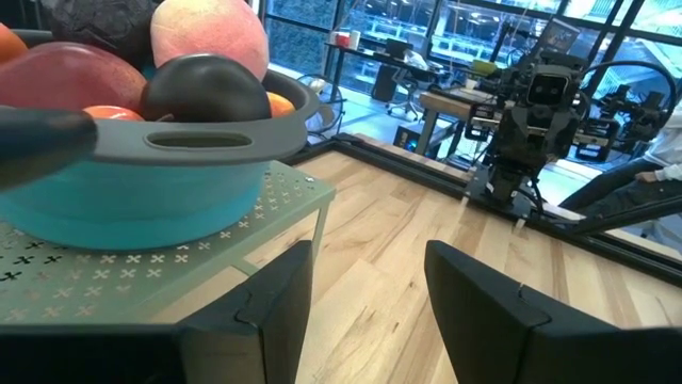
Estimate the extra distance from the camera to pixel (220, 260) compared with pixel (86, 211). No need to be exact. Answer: Around 52 mm.
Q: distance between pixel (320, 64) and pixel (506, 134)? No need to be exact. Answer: Around 4504 mm.
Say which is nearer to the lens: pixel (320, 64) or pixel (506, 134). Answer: Pixel (506, 134).
